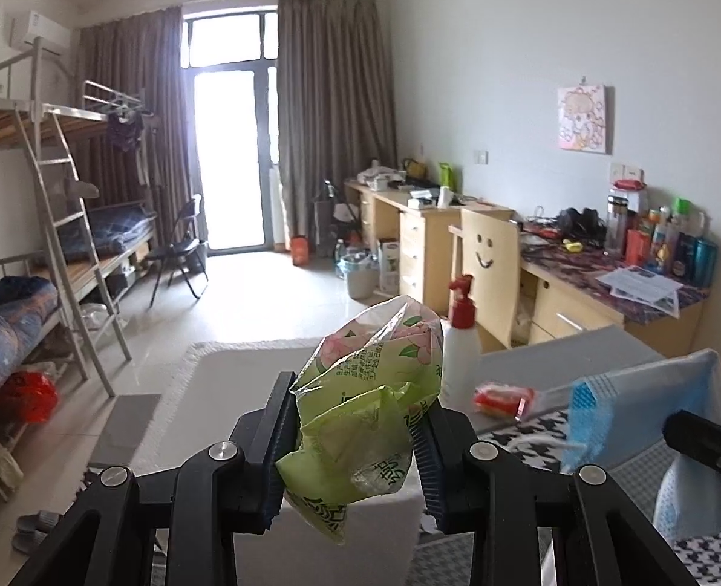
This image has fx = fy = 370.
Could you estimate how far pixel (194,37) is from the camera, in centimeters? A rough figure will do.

roughly 287 cm

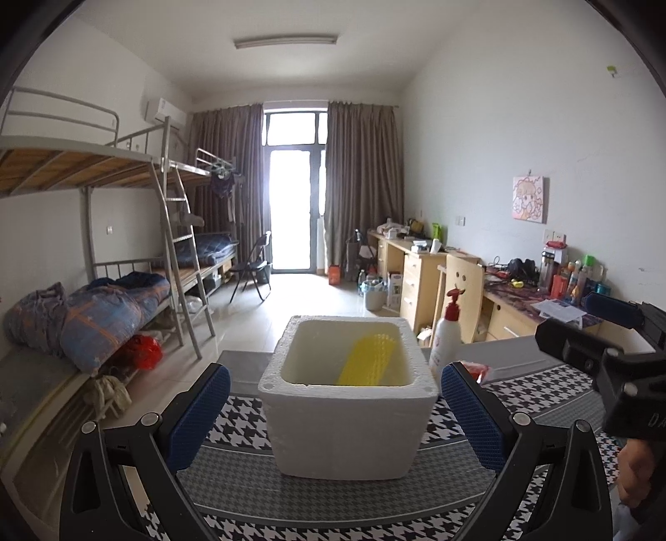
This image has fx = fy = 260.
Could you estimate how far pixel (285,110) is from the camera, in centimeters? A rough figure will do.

roughly 317 cm

